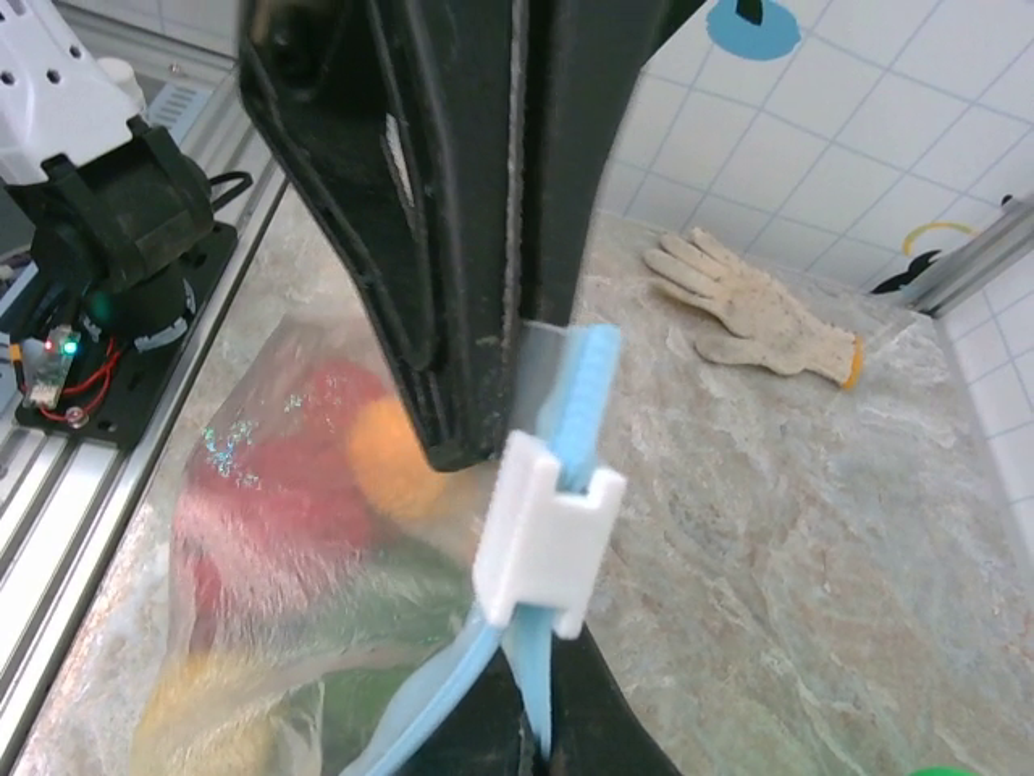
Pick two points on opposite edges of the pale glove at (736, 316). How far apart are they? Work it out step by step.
Physical span ≈ 20.9 cm
Endpoints: (646, 254), (823, 376)
Span in the image = √((823 - 646)² + (376 - 254)²) = 215 px
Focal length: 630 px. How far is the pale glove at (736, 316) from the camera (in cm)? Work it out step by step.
Depth = focal length · physical span / span in the image = 630 · 20.9 / 215 = 61.2 cm
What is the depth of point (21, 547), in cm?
35.3
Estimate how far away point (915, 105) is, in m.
0.587
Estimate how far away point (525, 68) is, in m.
0.071
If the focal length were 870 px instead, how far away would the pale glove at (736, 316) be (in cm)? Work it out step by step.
Depth = focal length · physical span / span in the image = 870 · 20.9 / 215 = 84.6 cm
